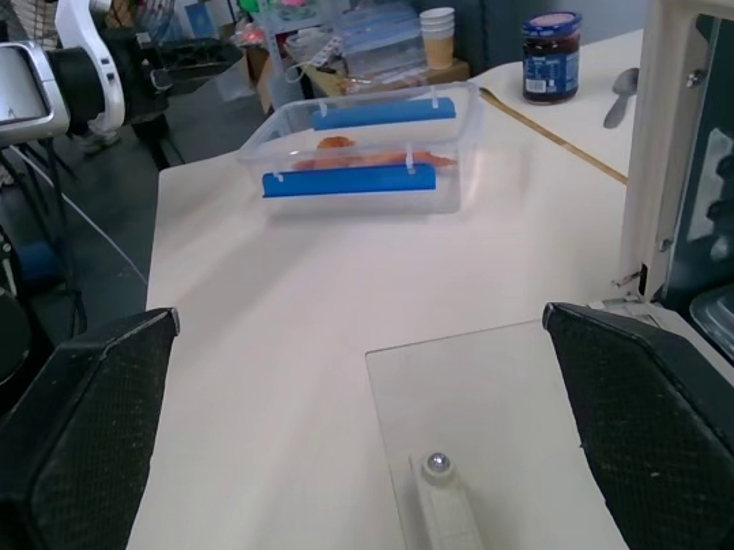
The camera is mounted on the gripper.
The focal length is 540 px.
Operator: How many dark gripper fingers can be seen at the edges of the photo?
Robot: Two.
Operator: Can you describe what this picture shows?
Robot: A gripper's two dark fingers reach over a white work surface with a clear plastic container, a jar and a spoon on it, and a cluttered room behind.
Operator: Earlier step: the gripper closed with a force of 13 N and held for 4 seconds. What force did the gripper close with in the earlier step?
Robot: 13 N.
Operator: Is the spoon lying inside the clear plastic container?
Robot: No, the spoon is lying on the white surface near the jar.
Operator: In terms of distance from the camera, by what margin does pixel (189, 218) exceed the white bar handle at (459, 542) (inches)? Just the number.
Robot: 12.2
